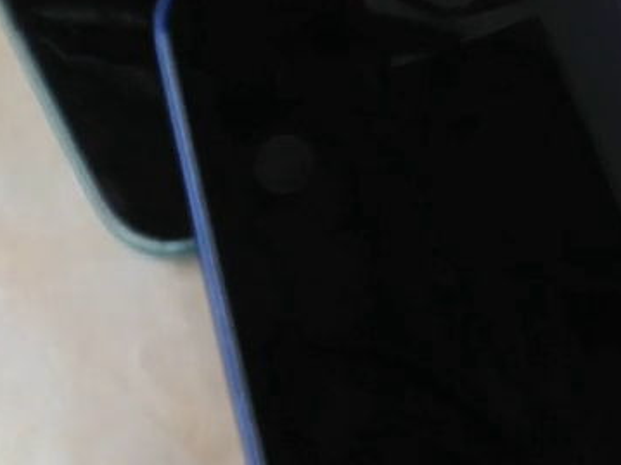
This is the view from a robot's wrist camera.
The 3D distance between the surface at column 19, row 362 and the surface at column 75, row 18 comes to 55 mm.
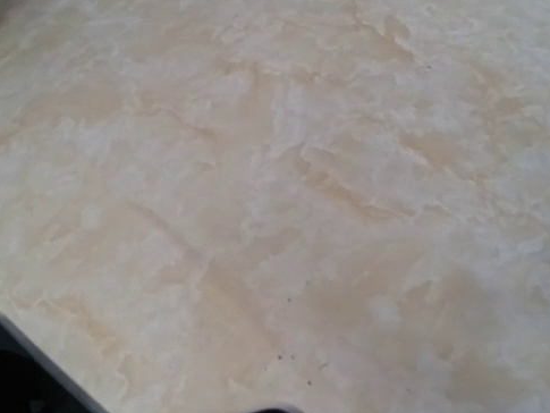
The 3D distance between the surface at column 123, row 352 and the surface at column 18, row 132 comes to 191 mm.
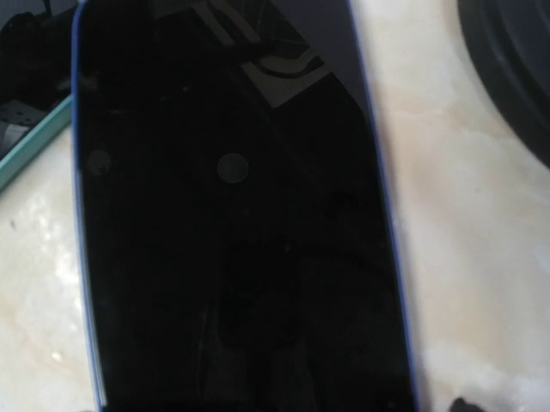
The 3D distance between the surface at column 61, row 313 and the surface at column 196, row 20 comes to 84 mm.
